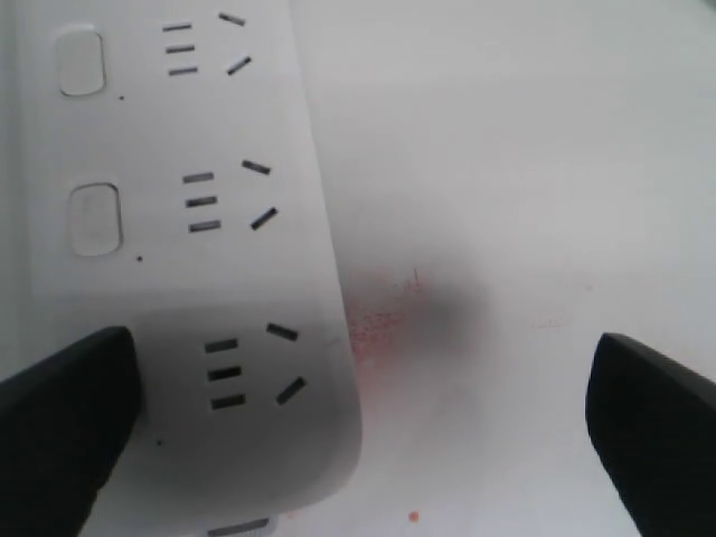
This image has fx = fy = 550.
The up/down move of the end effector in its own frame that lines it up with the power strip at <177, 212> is 3.6 cm up.
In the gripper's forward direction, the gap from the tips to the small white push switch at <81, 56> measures 4.4 cm.
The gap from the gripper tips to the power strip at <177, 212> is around 6.2 cm.
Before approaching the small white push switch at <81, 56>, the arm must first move 6.9 cm to the left and 7.0 cm up.
